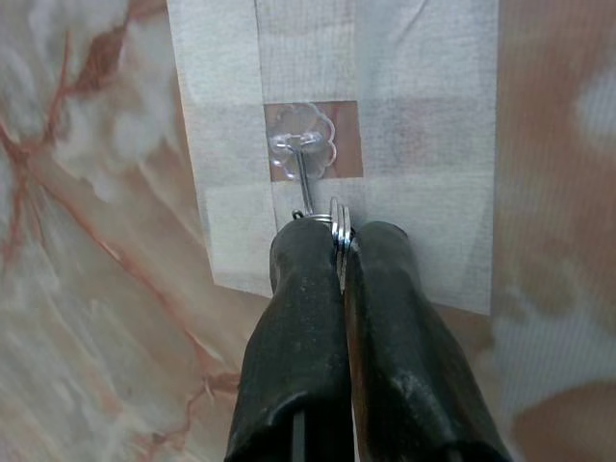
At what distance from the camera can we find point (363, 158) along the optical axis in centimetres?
11.4

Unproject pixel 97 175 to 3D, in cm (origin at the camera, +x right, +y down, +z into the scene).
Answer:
(-9.8, -2.5, 17.8)

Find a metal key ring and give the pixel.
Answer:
(338, 224)

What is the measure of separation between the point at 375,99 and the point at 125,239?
0.137 m

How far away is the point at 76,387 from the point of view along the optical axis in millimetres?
273

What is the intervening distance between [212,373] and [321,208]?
0.113 meters

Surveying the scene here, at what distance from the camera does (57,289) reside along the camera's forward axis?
0.772 feet

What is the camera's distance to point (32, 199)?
0.213m

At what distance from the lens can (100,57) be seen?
5.96 inches

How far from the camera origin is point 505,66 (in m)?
0.091

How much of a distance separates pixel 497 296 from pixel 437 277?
0.056ft

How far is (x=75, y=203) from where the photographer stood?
0.637 feet

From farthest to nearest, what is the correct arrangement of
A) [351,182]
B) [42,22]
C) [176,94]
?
[42,22] > [176,94] > [351,182]

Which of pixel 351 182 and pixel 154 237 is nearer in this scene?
pixel 351 182

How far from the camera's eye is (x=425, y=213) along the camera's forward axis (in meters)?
0.112

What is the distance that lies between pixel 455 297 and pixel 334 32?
0.084 m

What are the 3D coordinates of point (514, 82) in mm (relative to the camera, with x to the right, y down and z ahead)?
(48, -35, 92)

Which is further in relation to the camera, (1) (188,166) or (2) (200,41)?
(1) (188,166)
